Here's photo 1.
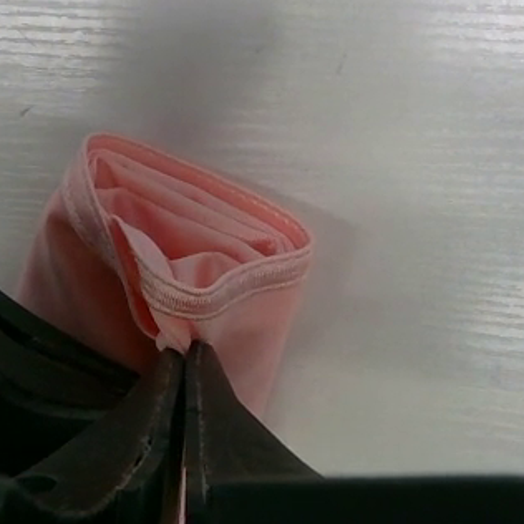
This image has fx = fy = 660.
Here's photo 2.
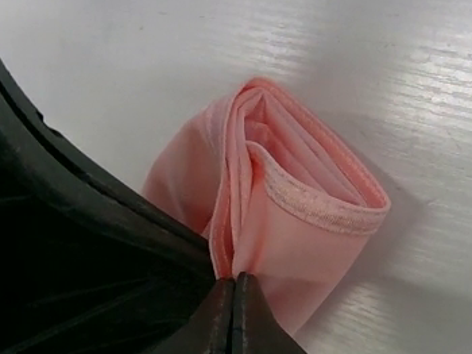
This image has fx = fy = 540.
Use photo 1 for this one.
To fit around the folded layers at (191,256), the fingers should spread 0.067 m.
